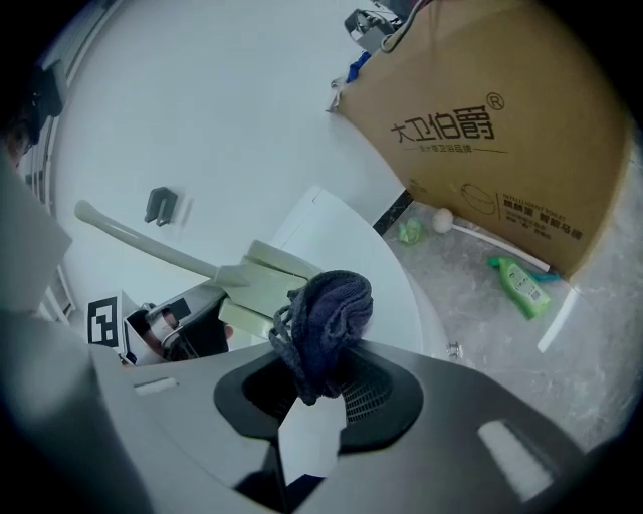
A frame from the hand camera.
The depth of the bunched dark blue cloth at (329,309) is 0.094 meters.
The depth of point (431,260) is 0.549 meters.
The depth of point (265,348) is 0.081 meters.
The depth of point (393,242) is 0.761 meters.
The depth of point (312,371) is 0.084 meters.
The depth of point (187,236) is 0.645 meters.
